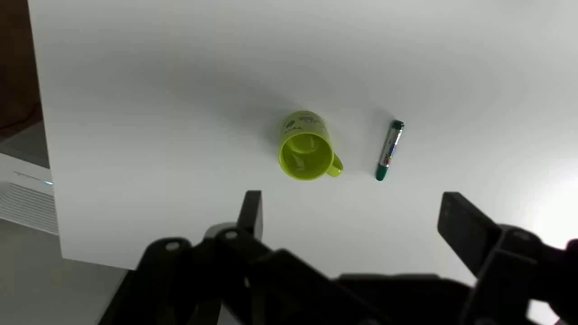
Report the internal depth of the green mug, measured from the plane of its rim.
Around 9 cm.
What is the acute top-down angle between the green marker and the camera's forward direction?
Around 10°.
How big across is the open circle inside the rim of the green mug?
Around 8 cm.
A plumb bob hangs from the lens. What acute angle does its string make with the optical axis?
Around 29°.
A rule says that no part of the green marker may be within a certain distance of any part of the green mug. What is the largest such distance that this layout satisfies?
Around 8 cm.
